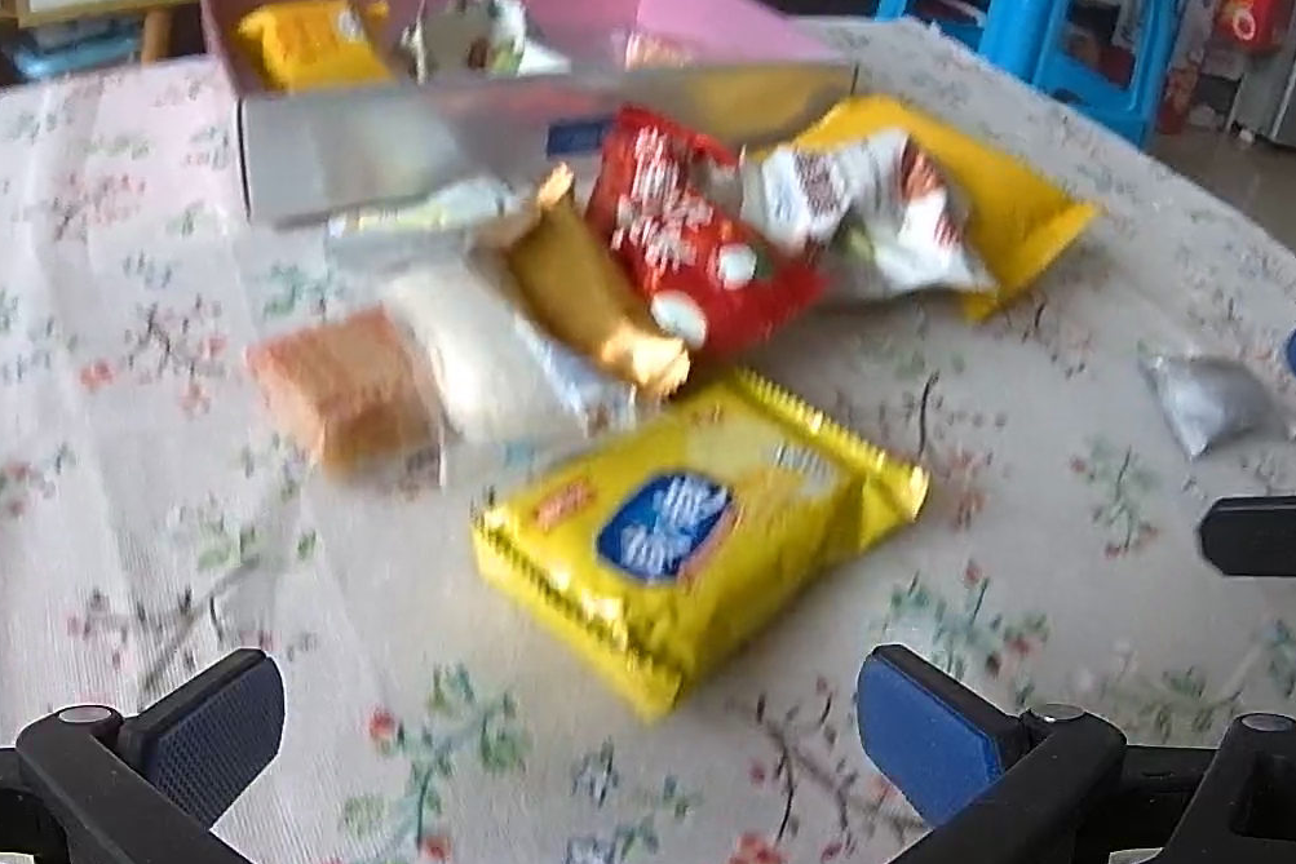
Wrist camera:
Is the orange biscuit pack at (346, 402) lost if only the right half of the frame is kept?
yes

Suppose the camera were aimed squarely at the orange biscuit pack at (346, 402). Which way, right or left, should it pan to center the yellow biscuit pack at (689, 524)?
right

If this picture were rotated 90 degrees counterclockwise, which of the orange biscuit pack at (346, 402) or the red pack at (689, 240) would be further left?
the red pack

